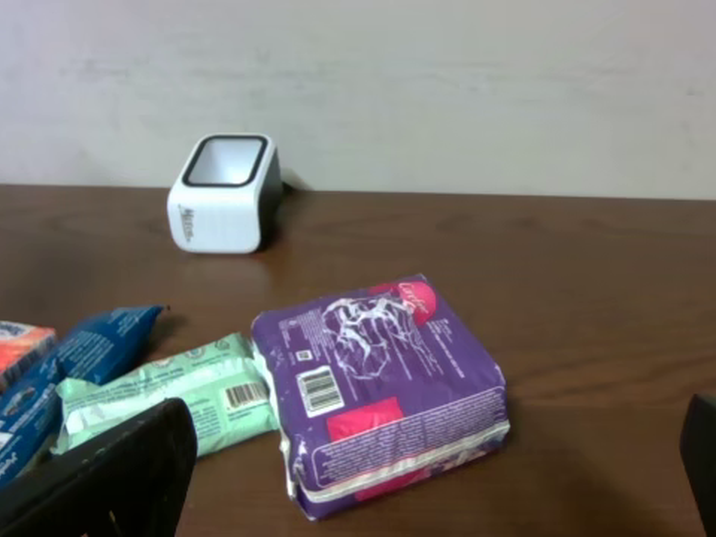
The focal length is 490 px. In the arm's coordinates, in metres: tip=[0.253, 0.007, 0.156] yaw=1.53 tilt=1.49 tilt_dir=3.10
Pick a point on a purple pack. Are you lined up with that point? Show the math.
Purple pack: at (387, 382)
Spot straight below the gripper: below the image
Error right in the image ≈ -0.026 m
Error up in the image ≈ 0.126 m
Image right, in the arm's axes = (cos(yaw), sin(yaw)) = (cos(1.53), sin(1.53)) = (0.041, 0.999)
Image up, in the arm's axes = (-sin(yaw), cos(yaw)) = (-0.999, 0.041)
Move = error right × image right + error up × image up = -0.026 × (0.041, 0.999) + 0.126 × (-0.999, 0.041) = (-0.127, -0.021) m
New position = tip + move = (0.253, 0.007) + (-0.127, -0.021) = (0.126, -0.014) m
Distance to move = √((-0.127)² + (-0.021)²) = 0.129 m
Lined up (within 0.02 m)? 0.129 ≥ 0.02, so no
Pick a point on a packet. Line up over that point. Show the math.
Packet: at (208, 375)
Spot straight below the gripper: below the image
Error right in the image ≈ -0.137 m
Error up in the image ≈ 0.155 m
Image right, in the arm's axes = (cos(yaw), sin(yaw)) = (cos(1.53), sin(1.53)) = (0.041, 0.999)
Image up, in the arm's axes = (-sin(yaw), cos(yaw)) = (-0.999, 0.041)
Move = error right × image right + error up × image up = -0.137 × (0.041, 0.999) + 0.155 × (-0.999, 0.041) = (-0.160, -0.131) m
New position = tip + move = (0.253, 0.007) + (-0.160, -0.131) = (0.093, -0.124) m
Distance to move = √((-0.160)² + (-0.131)²) = 0.207 m
Lined up to begin with (within 0.02 m)? 0.207 ≥ 0.02, so no
